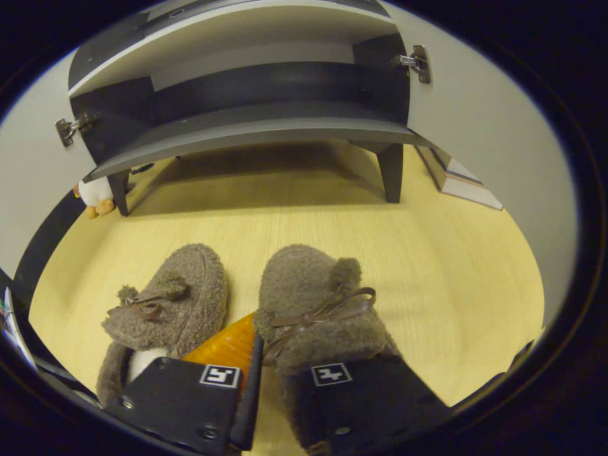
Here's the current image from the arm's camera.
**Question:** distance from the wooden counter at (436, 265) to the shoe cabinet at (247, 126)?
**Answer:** Approximately 287 millimetres.

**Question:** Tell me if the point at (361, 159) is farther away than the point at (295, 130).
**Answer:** Yes.

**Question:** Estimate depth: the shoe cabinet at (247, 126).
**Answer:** Approximately 190 millimetres.

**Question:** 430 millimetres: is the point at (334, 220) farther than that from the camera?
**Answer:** No.

